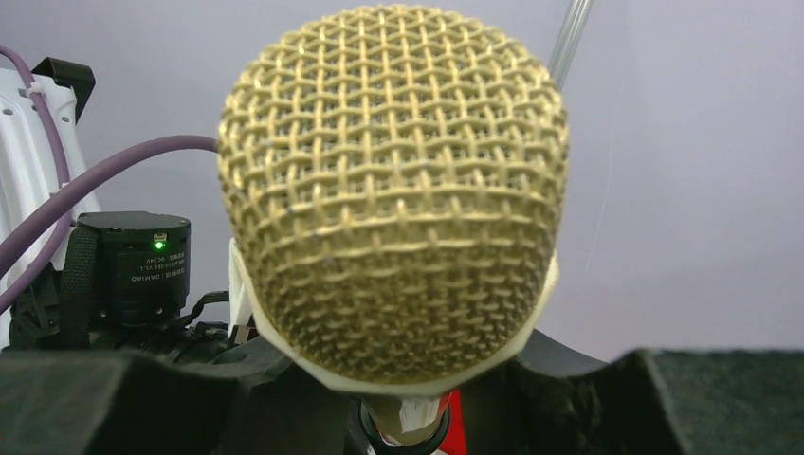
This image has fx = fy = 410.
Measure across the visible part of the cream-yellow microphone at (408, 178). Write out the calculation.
Physical size ≈ 6.2 cm
Edges: (270, 342), (521, 45)
Apparent size = √((521 − 270)² + (342 − 45)²) = 389 px
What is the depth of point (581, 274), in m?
0.787
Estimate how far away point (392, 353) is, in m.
0.059
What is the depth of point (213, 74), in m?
0.601
